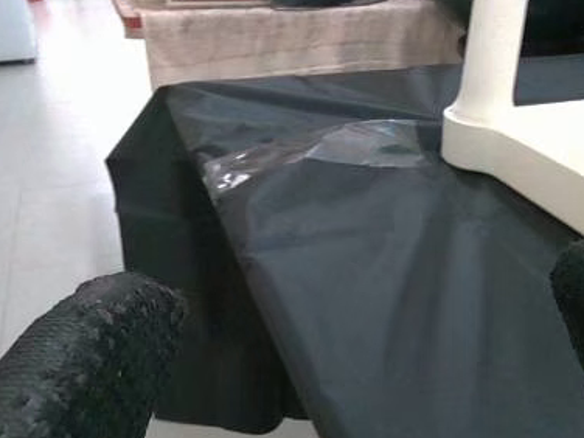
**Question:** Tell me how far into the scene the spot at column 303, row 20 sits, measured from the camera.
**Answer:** 1187 mm.

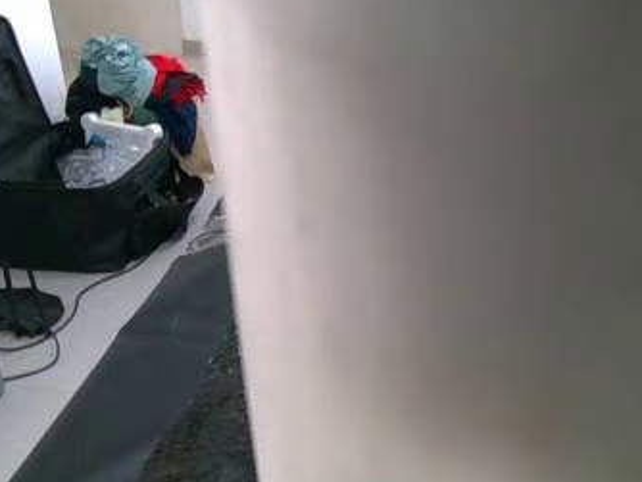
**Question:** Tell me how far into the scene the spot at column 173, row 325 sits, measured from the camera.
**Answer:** 420 mm.

